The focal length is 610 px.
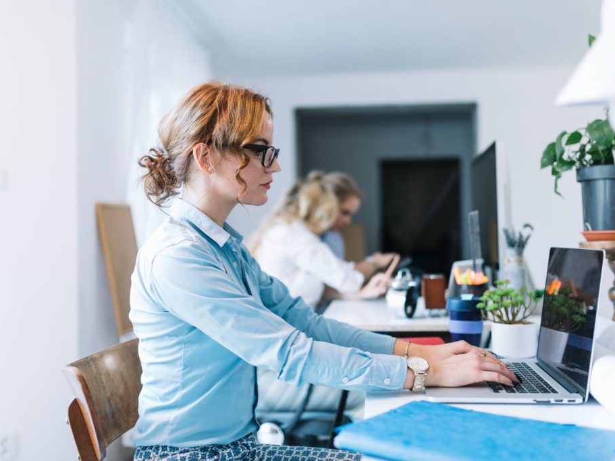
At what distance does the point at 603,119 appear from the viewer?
58.1 inches

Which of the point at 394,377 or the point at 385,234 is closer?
the point at 394,377

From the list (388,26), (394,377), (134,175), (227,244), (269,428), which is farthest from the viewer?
(388,26)

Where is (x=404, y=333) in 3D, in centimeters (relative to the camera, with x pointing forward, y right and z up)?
(215, 34, -37)

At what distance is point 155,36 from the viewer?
3750mm

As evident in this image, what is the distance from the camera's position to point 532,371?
51.9 inches

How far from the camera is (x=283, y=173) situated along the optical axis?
6081 mm

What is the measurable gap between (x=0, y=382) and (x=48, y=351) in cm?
21

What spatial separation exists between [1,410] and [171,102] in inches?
96.3

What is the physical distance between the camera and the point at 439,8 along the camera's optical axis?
4.07m

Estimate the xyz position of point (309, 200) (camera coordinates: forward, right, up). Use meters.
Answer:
(3.30, 0.01, 0.17)

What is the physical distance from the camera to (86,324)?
2.56 metres

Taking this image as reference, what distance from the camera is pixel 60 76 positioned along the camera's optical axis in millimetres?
2453

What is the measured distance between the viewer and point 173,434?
3.96 feet

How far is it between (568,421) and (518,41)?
4.53 meters

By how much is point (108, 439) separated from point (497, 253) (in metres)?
1.44

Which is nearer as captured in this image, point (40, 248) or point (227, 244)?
point (227, 244)

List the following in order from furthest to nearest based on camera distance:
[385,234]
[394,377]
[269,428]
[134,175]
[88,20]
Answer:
[385,234] → [134,175] → [88,20] → [269,428] → [394,377]

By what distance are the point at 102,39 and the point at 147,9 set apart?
0.86 meters

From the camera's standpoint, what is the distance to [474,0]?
3.93m

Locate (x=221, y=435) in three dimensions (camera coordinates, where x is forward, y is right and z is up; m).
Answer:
(1.24, -0.18, -0.42)

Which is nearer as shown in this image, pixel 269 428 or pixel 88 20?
pixel 269 428

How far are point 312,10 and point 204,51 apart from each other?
1382 millimetres
